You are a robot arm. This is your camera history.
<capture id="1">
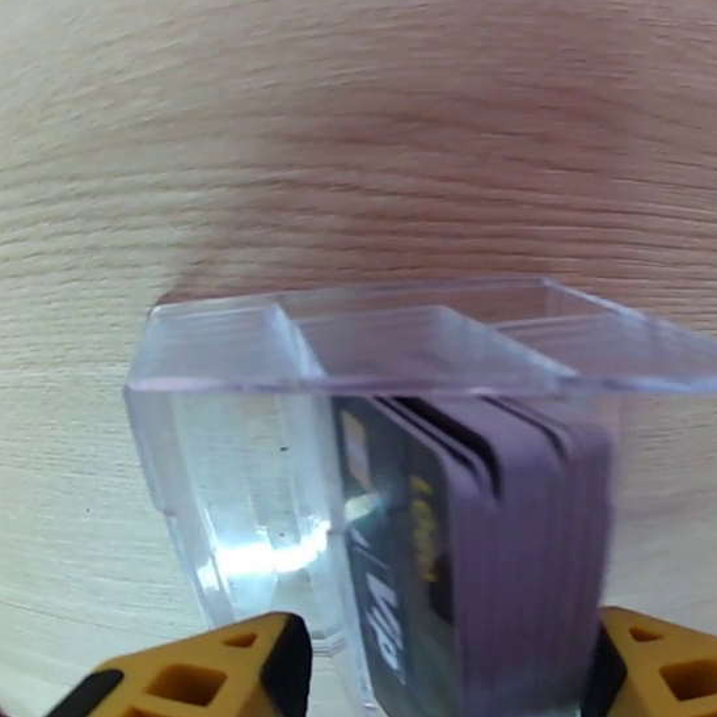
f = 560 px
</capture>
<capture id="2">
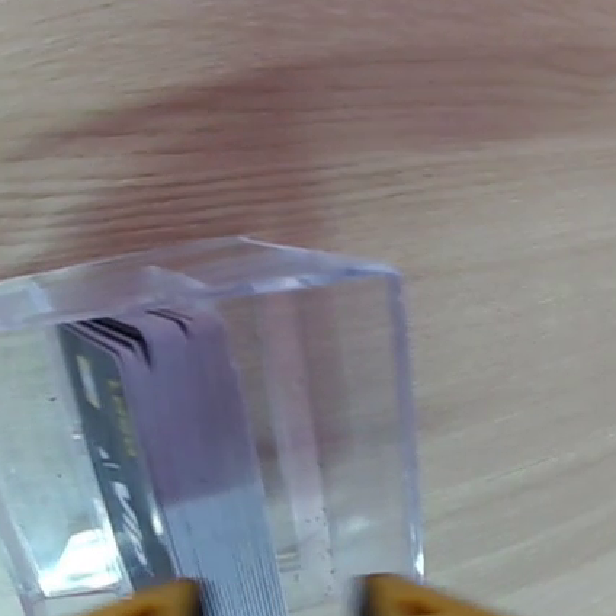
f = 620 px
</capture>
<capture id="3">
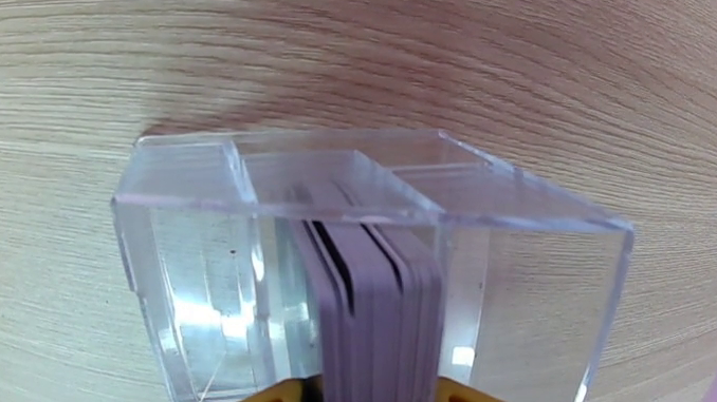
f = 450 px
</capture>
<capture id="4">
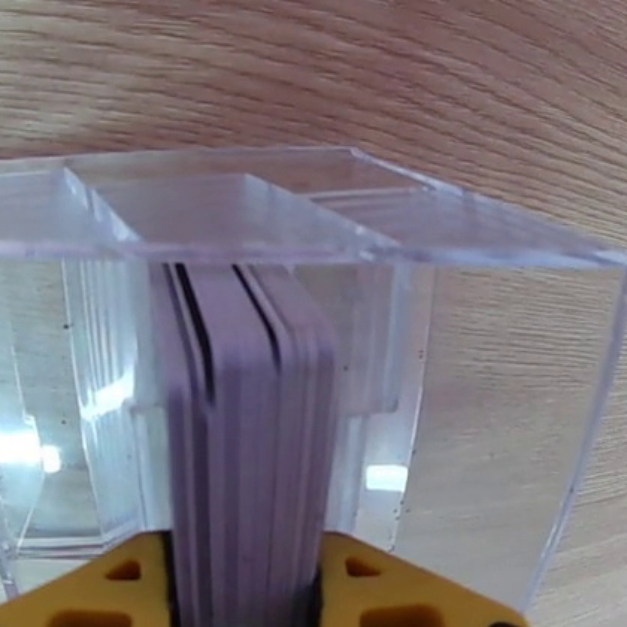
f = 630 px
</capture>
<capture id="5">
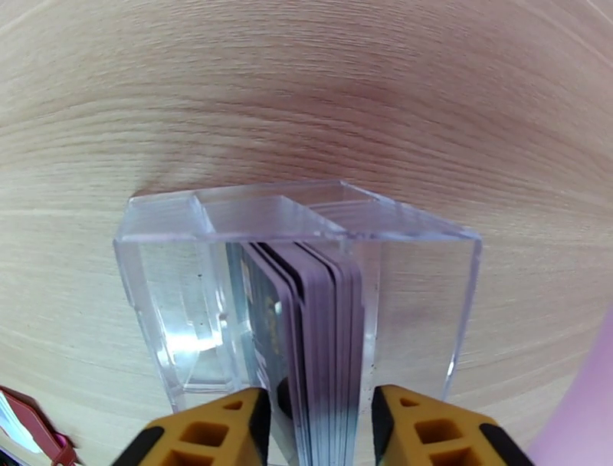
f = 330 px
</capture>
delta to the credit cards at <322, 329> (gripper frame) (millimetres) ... 1 to the left, 35 up, 5 back
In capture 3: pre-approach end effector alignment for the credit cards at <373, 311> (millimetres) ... 1 to the left, 41 up
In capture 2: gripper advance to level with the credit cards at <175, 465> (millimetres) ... 24
